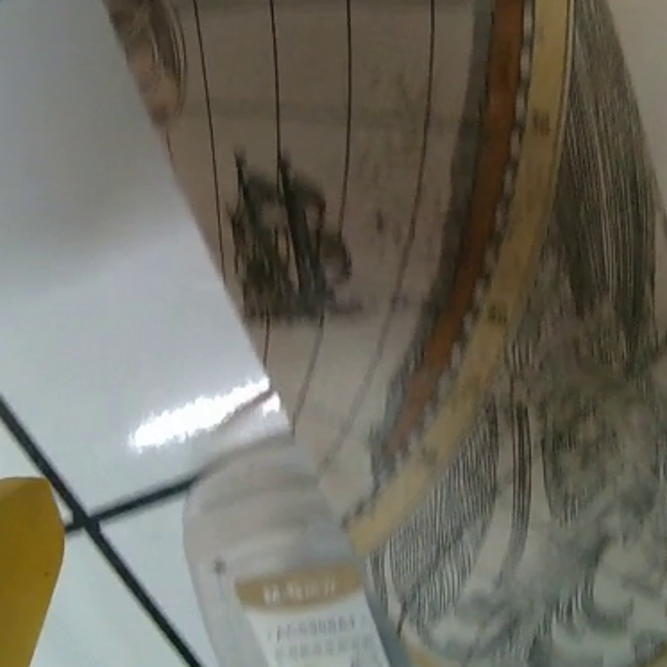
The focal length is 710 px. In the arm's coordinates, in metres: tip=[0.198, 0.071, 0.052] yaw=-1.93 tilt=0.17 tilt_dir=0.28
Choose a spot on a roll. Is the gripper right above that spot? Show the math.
Roll: pixel (421, 174)
Going straight down, the gripper lands at: (387, 472)
Gap right in the image ≈ 0.005 m
Gap up in the image ≈ 0.044 m
Image right, in the arm's axes = (cos(yaw), sin(yaw)) = (cos(-1.93), sin(-1.93)) = (-0.352, -0.936)
Image up, in the arm's axes = (-sin(yaw), cos(yaw)) = (0.936, -0.352)
Move = gap right * image right + gap up * image up = 0.005 * (-0.352, -0.936) + 0.044 * (0.936, -0.352) = (0.039, -0.020) m
New position = tip + move = (0.198, 0.071) + (0.039, -0.020) = (0.237, 0.051) m
Distance to move = sqrt(0.039^2 + (-0.020)^2) = 0.044 m
Lined up (within 0.02 m)? 0.044 >= 0.02, so no
